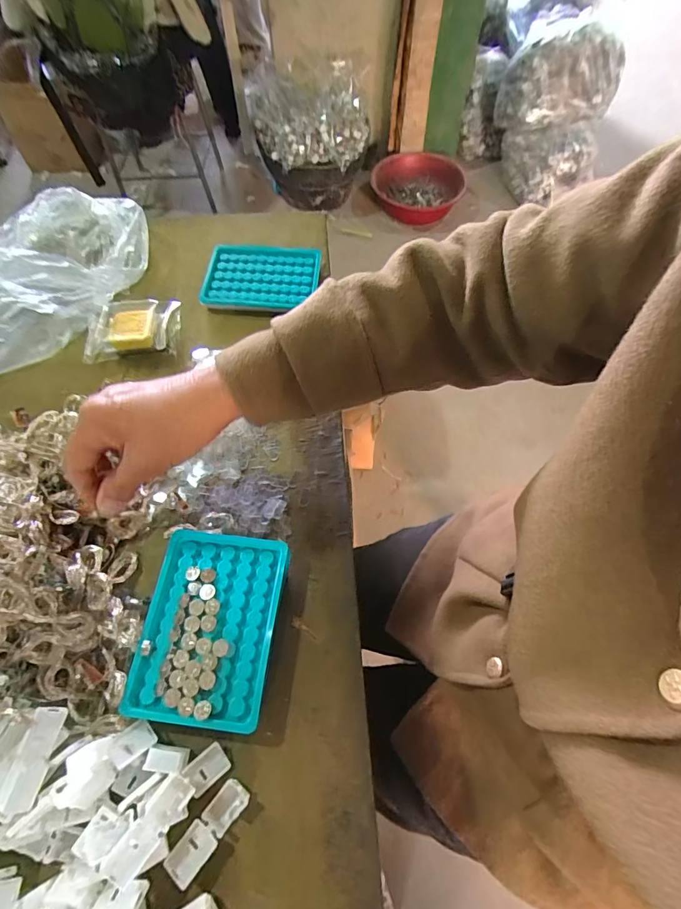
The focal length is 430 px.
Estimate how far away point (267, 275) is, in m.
0.50
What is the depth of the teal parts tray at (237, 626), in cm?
32.5
